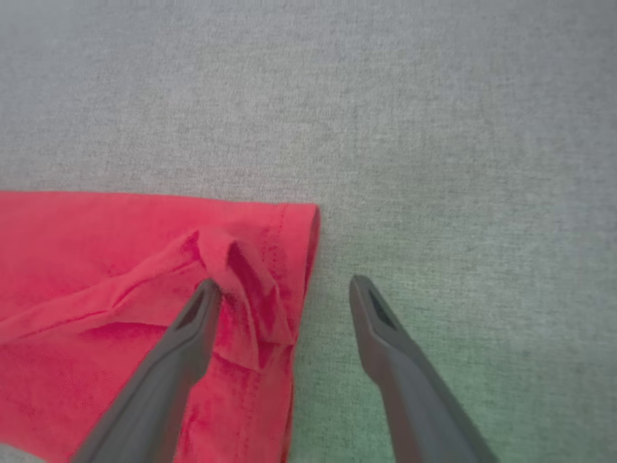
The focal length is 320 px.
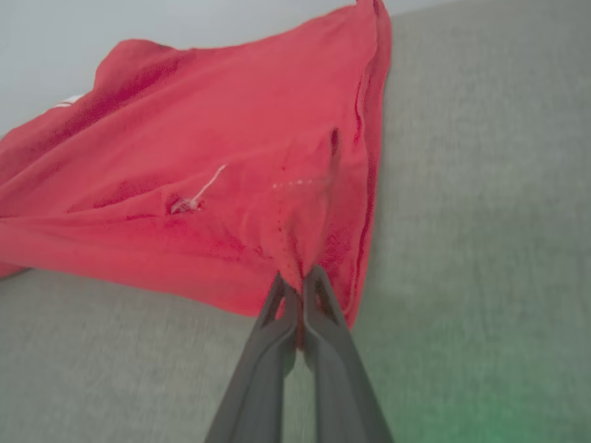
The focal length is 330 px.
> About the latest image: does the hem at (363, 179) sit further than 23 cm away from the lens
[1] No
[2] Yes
1
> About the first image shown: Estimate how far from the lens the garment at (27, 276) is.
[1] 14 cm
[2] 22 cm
1
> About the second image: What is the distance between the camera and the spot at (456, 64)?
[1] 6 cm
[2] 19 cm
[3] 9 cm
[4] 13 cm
2
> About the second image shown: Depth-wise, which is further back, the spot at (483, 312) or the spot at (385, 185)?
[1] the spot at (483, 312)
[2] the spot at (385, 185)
2
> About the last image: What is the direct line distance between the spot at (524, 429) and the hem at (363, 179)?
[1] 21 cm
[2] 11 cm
2
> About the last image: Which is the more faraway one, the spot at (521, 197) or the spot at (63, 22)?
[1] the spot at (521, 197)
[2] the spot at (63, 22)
2
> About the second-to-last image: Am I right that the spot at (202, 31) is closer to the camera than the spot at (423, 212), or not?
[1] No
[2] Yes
1
